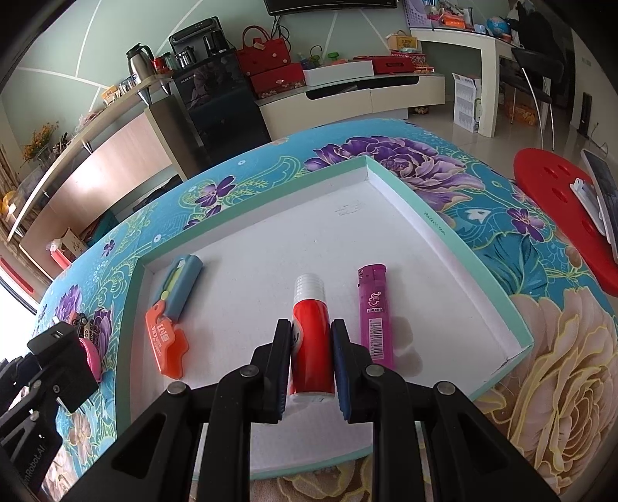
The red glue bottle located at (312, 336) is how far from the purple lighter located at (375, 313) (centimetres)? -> It's about 5.3cm.
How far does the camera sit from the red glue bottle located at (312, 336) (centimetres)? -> The depth is 10.8cm.
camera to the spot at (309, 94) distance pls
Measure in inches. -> That's 40.9in.
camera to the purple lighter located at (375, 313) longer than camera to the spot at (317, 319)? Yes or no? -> Yes.
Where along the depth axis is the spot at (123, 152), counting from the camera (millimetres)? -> It's about 976mm away.
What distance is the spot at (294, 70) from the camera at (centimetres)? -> Roughly 102.5cm from the viewpoint.
